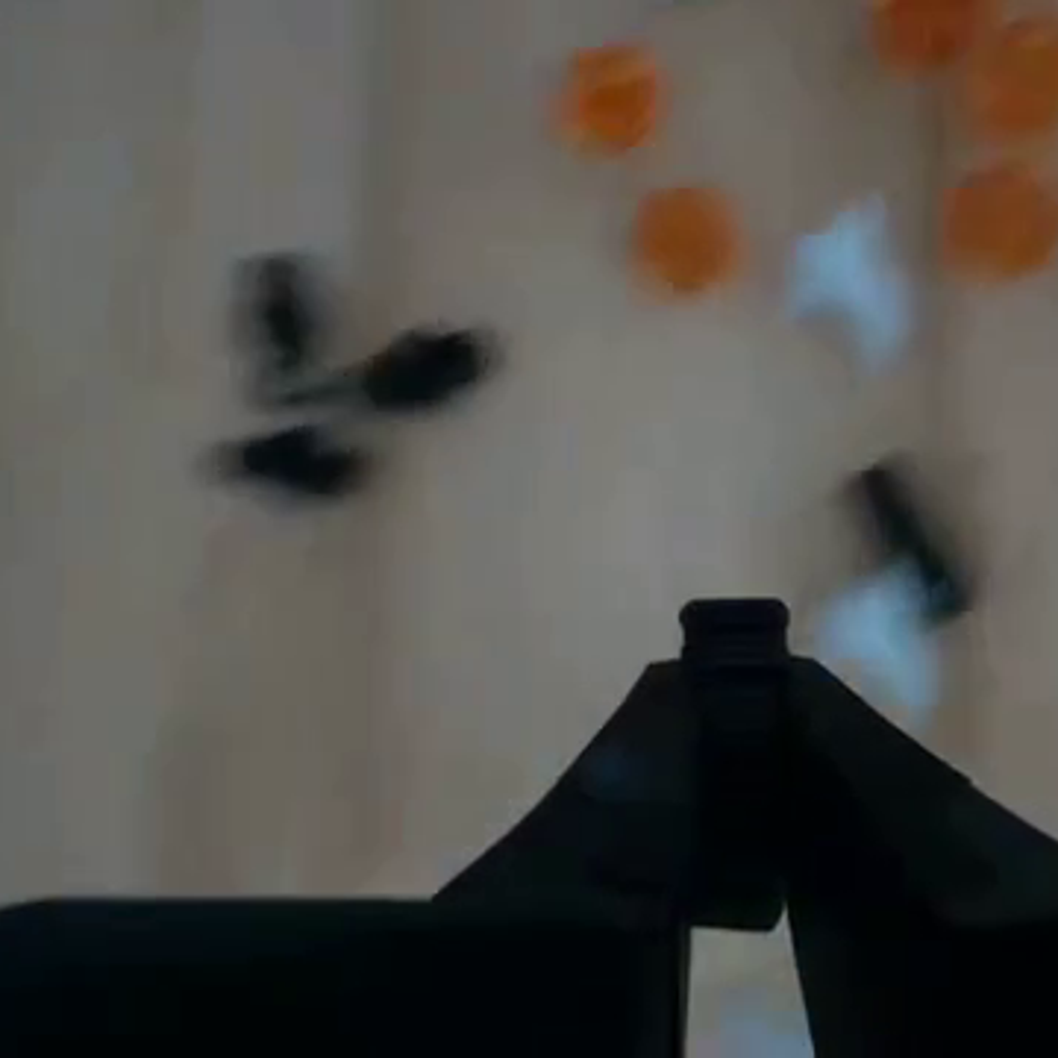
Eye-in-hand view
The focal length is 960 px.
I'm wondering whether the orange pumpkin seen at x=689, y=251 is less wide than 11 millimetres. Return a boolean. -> False
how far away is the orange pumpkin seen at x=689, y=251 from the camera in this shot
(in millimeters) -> 212 millimetres.
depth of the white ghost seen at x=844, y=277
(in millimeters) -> 206 millimetres.
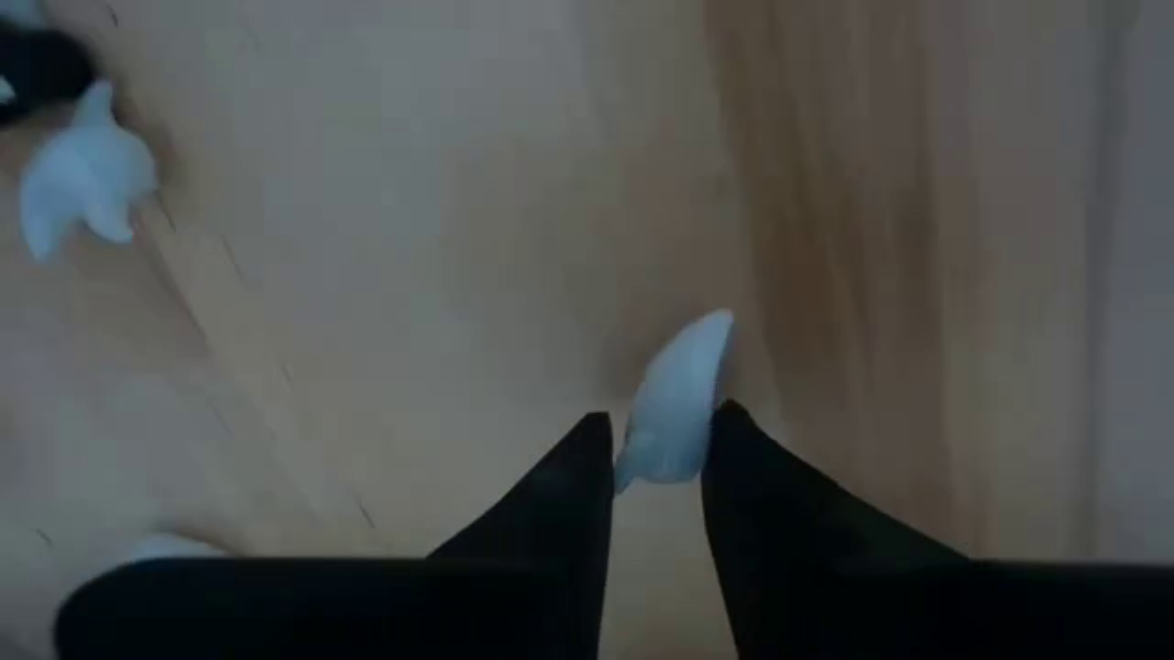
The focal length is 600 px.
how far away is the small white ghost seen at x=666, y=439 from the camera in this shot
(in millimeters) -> 108 millimetres.
